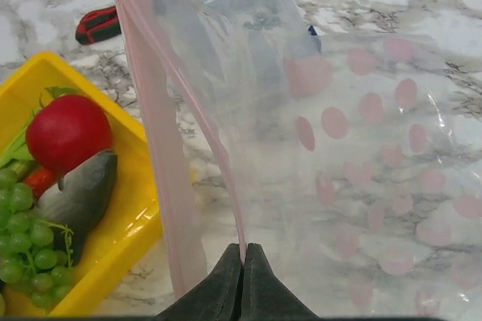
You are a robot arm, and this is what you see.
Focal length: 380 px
| front-most of the red-handled pliers at (99,25), the round red toy tomato at (69,131) | round red toy tomato |
| gripper opening for the red-handled pliers at (99,25) (cm) | 5.5 |
| the round red toy tomato at (69,131) width, estimated (cm) | 8.0 |
